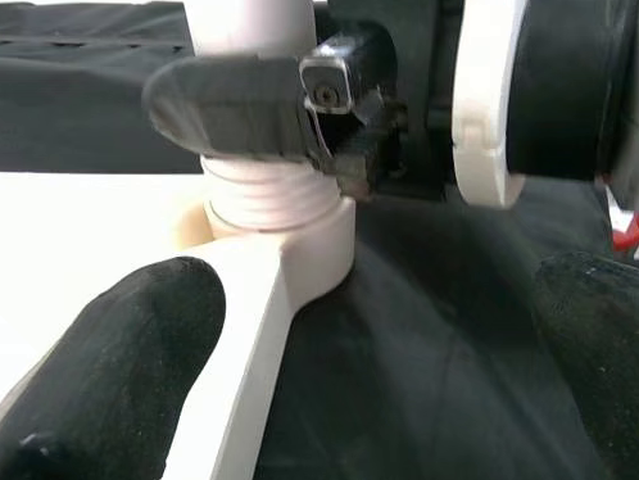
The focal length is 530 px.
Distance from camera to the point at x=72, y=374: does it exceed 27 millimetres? Yes.
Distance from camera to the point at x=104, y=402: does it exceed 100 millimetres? No.
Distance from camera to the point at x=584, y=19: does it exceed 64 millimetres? Yes.
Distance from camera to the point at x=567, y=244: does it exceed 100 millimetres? Yes.
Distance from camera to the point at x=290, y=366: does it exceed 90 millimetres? Yes.
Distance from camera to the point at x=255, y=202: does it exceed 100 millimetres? Yes.
